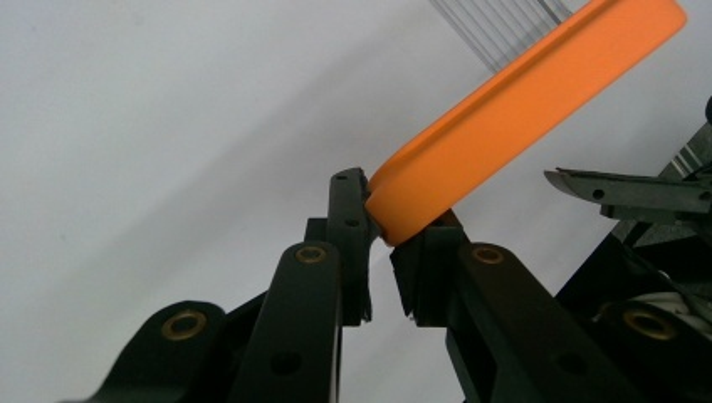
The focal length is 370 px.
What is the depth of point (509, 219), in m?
0.28
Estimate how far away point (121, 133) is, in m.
0.24
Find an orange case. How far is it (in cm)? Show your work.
Location: (617, 29)
Edges: (496, 76), (541, 135)
Span in pixels = √((541 - 496)² + (135 - 76)²) = 74 px
Real span ≈ 1.7 cm
Distance = focal length · real span / span in pixels = 370 · 1.7 / 74 = 8.5 cm
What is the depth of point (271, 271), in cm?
25.0
